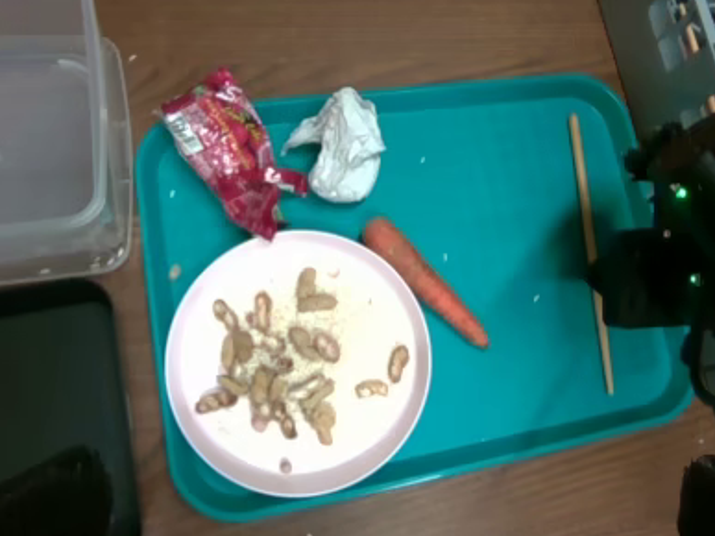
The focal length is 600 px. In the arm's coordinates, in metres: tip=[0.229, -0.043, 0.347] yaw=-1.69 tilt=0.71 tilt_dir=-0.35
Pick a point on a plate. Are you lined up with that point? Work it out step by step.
Plate: at (377, 318)
Where the gripper would land if lowered vertically: (302, 425)
Gap right in the image ≈ 0.053 m
Gap up in the image ≈ 0.079 m
Image right, in the arm's axes = (cos(yaw), sin(yaw)) = (cos(-1.69), sin(-1.69)) = (-0.119, -0.993)
Image up, in the arm's axes = (-sin(yaw), cos(yaw)) = (0.993, -0.119)
Move = gap right × image right + gap up × image up = 0.053 × (-0.119, -0.993) + 0.079 × (0.993, -0.119) = (0.072, -0.062) m
Goal = tip + move = (0.229, -0.043) + (0.072, -0.062) = (0.301, -0.105) m
Distance to move = √(0.072² + (-0.062)²) = 0.095 m
Lined up (within 0.02 m)? 0.095 ≥ 0.02, so no
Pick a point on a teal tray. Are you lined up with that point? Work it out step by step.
Teal tray: at (475, 191)
Where the gripper would land if lowered vertically: (302, 425)
Gap right in the image ≈ 0.135 m
Gap up in the image ≈ 0.188 m
Image right, in the arm's axes = (cos(yaw), sin(yaw)) = (cos(-1.69), sin(-1.69)) = (-0.119, -0.993)
Image up, in the arm's axes = (-sin(yaw), cos(yaw)) = (0.993, -0.119)
Move = gap right × image right + gap up × image up = 0.135 × (-0.119, -0.993) + 0.188 × (0.993, -0.119) = (0.171, -0.156) m
Goal = tip + move = (0.229, -0.043) + (0.171, -0.156) = (0.400, -0.199) m
Distance to move = √(0.171² + (-0.156)²) = 0.231 m
Lined up (within 0.02 m)? 0.231 ≥ 0.02, so no
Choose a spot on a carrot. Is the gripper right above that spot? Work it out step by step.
Carrot: at (385, 239)
Where the gripper would land if lowered vertically: (302, 425)
Gap right in the image ≈ 0.054 m
Gap up in the image ≈ 0.135 m
Image right, in the arm's axes = (cos(yaw), sin(yaw)) = (cos(-1.69), sin(-1.69)) = (-0.119, -0.993)
Image up, in the arm's axes = (-sin(yaw), cos(yaw)) = (0.993, -0.119)
Move = gap right × image right + gap up × image up = 0.054 × (-0.119, -0.993) + 0.135 × (0.993, -0.119) = (0.128, -0.070) m
Goal = tip + move = (0.229, -0.043) + (0.128, -0.070) = (0.357, -0.113) m
Distance to move = √(0.128² + (-0.070)²) = 0.146 m
Lined up (within 0.02 m)? 0.146 ≥ 0.02, so no
